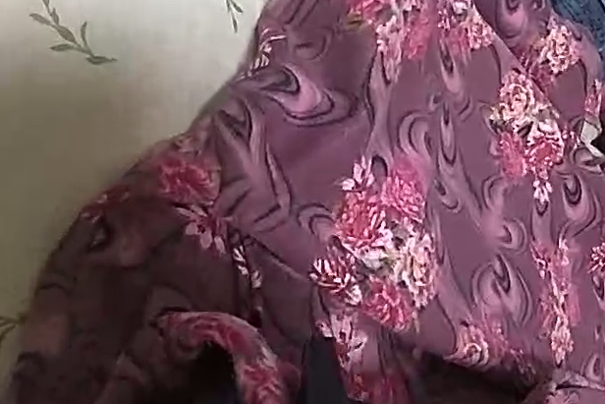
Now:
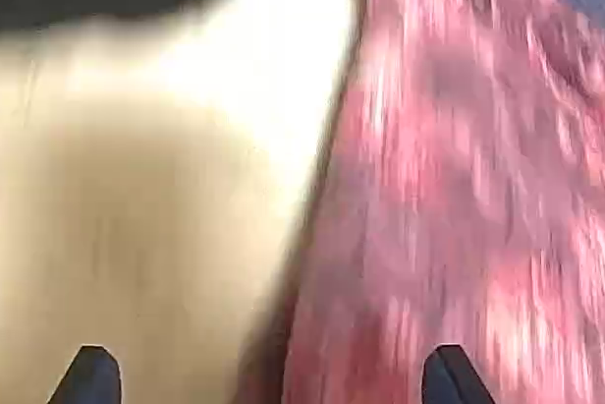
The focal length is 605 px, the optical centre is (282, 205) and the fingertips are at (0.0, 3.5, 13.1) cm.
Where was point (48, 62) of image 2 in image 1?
out of view
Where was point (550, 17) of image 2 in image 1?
out of view
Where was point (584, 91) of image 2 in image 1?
[505, 35]
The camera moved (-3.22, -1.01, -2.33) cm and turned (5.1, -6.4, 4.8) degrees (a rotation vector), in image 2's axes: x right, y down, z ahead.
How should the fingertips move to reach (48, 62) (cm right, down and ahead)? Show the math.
In image 1: out of view, so can't triangulate
Depth by eye ~ 16.5 cm
Right of the camera ~ -6.9 cm
Down from the camera ~ -4.2 cm
Offset = (right, down, depth) - fingertips = (-6.9, -4.2, 16.5) - (0.0, 3.5, 13.1) = (-6.9, -7.7, 3.4) cm
Between the fingers? no
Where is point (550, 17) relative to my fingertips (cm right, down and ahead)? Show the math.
In image 1: out of view, so can't triangulate
Depth by eye ~ 29.3 cm
Right of the camera ~ 14.5 cm
Down from the camera ~ -10.2 cm
Offset = (right, down, depth) - fingertips = (14.5, -10.2, 29.3) - (0.0, 3.5, 13.1) = (14.5, -13.7, 16.2) cm
Between the fingers? no
